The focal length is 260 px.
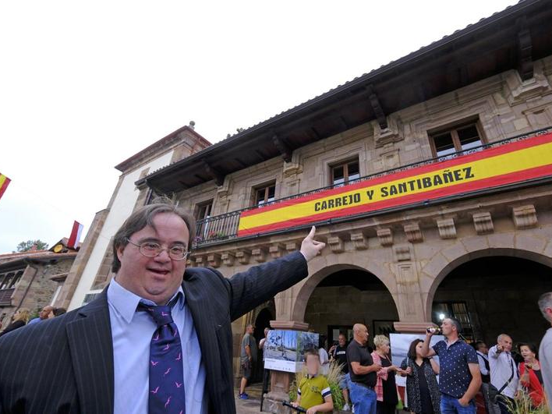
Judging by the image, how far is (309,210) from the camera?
22.6 ft

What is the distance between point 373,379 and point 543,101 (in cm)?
705

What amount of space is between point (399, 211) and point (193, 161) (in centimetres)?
820

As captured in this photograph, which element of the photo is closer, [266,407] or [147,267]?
[147,267]

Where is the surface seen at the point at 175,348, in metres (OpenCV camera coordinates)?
(-0.41, 0.57, 1.06)

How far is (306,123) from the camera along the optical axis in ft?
28.5

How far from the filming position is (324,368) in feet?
18.8

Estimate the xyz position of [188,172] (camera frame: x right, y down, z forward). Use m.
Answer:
(-3.84, -1.50, 11.46)

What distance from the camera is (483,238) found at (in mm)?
4961

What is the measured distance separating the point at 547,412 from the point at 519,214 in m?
3.00

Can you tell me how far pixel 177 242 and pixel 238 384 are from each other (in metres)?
8.51

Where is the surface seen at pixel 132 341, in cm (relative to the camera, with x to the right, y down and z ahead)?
(-56, 52, 103)

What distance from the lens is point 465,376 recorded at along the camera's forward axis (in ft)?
11.2

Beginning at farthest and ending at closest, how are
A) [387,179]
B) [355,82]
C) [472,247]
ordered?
[355,82], [387,179], [472,247]

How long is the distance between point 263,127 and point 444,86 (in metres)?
5.37

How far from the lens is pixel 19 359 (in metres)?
0.86

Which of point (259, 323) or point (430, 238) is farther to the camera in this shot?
point (259, 323)

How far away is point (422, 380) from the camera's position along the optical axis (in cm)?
402

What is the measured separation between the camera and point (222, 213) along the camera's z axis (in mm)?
10193

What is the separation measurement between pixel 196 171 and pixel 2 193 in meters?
6.60

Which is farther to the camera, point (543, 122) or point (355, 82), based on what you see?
point (355, 82)

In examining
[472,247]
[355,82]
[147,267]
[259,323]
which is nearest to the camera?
[147,267]

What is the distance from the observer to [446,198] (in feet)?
16.9
